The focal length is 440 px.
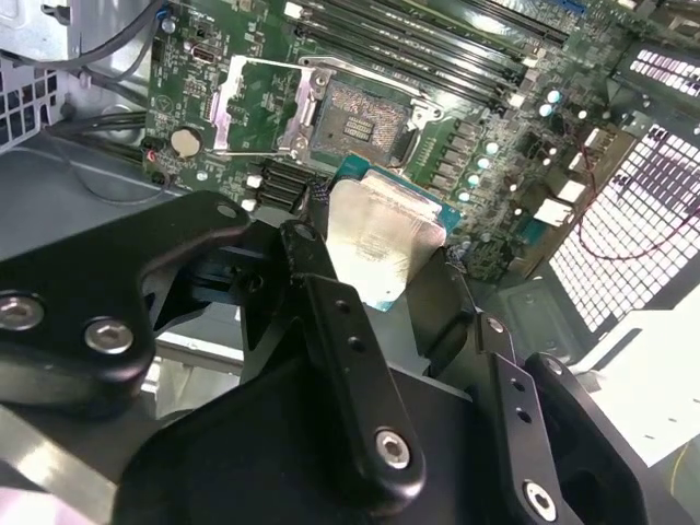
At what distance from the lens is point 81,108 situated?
1.041 feet

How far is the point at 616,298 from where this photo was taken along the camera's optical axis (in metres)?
0.251

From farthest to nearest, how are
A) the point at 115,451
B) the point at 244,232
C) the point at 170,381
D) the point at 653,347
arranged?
the point at 170,381, the point at 653,347, the point at 244,232, the point at 115,451

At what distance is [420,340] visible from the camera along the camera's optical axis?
0.136m

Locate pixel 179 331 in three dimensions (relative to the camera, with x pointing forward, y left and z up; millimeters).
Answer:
(220, 85, -36)

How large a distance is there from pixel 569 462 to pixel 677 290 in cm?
17.0

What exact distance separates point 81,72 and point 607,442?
1.173ft

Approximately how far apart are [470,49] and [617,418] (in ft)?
0.797

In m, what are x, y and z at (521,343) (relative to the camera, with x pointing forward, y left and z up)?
(0.286, -0.115, -0.055)

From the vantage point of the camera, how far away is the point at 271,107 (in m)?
0.297

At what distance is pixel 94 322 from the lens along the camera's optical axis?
61 millimetres

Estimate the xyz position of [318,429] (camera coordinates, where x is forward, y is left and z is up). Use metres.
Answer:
(0.068, 0.005, -0.027)

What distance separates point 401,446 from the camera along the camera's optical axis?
2.47 inches

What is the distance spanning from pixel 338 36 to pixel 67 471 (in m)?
0.273

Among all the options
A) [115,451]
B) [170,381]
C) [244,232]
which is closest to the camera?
[115,451]

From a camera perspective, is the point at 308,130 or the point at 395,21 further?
the point at 308,130

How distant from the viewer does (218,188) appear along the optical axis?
334mm

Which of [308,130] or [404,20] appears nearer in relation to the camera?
[404,20]

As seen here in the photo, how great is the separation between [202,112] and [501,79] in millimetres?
202

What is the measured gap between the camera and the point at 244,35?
271 mm

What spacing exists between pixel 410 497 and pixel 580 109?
306mm

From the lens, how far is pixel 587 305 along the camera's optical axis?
272 millimetres

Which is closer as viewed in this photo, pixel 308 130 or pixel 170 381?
pixel 308 130
